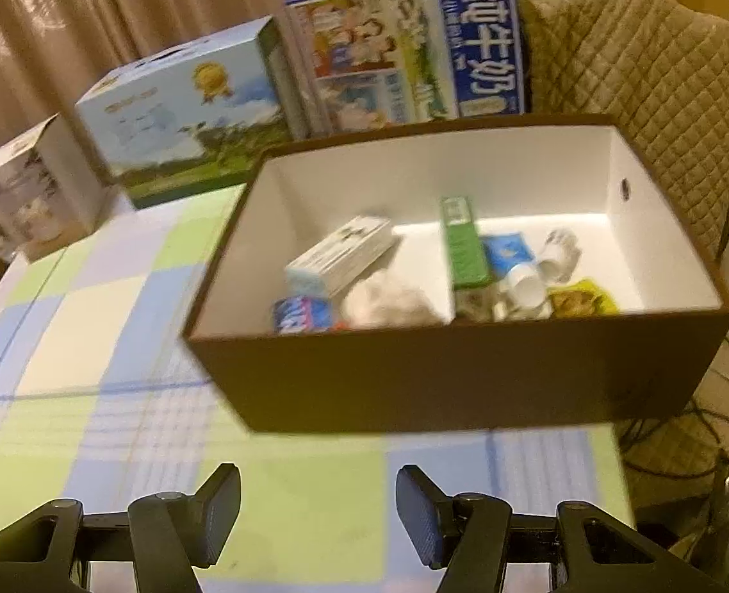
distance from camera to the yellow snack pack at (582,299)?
37.8 cm
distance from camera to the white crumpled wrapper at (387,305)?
34.0 cm
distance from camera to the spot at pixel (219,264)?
34.4 cm
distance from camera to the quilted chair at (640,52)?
54.3 cm
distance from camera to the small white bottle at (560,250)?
40.4 cm
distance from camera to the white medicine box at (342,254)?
41.3 cm
